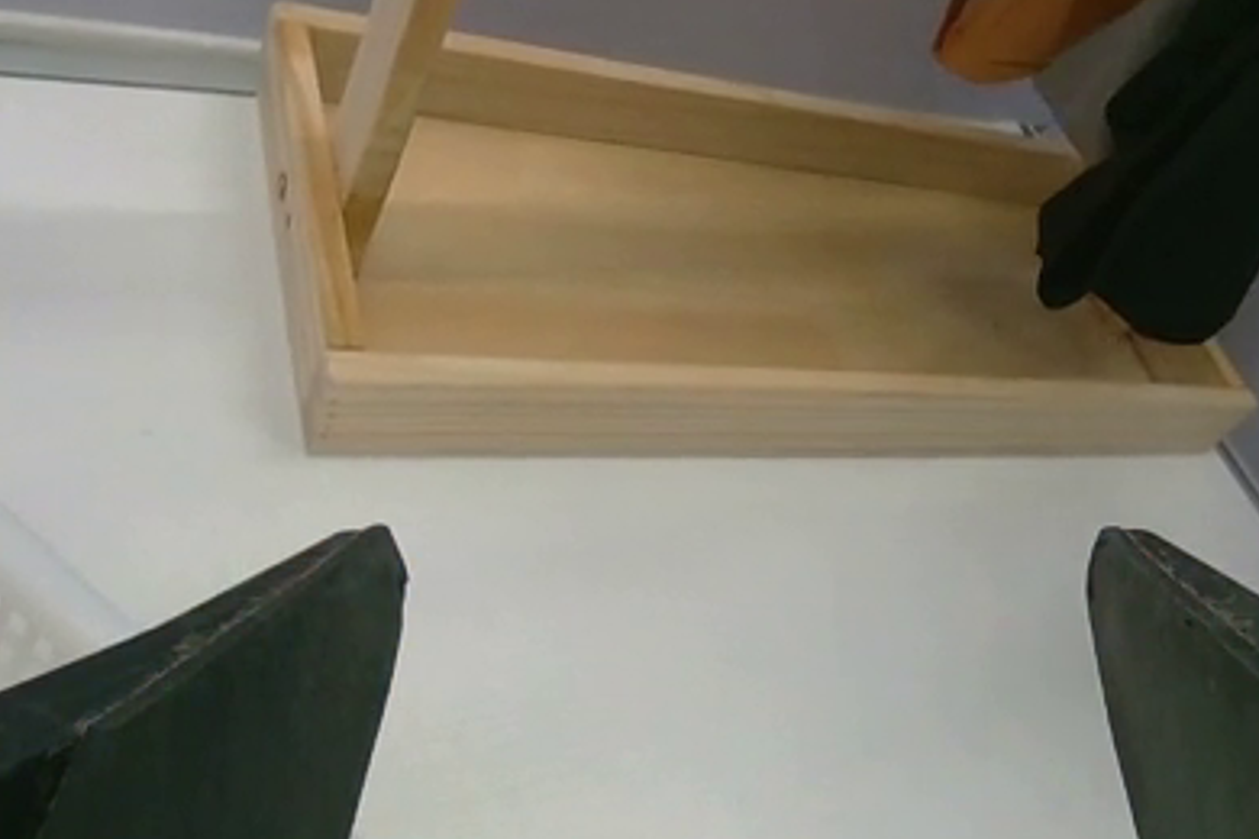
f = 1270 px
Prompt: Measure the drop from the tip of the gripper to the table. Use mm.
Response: around 329 mm

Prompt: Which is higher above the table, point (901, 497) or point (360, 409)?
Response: point (360, 409)

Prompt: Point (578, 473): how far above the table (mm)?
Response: around 0 mm

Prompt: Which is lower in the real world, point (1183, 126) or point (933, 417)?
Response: point (933, 417)

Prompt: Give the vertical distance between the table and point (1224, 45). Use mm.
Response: around 253 mm

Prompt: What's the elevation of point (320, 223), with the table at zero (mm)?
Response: around 46 mm

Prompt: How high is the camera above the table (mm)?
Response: around 439 mm

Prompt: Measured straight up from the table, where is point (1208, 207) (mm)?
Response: around 191 mm

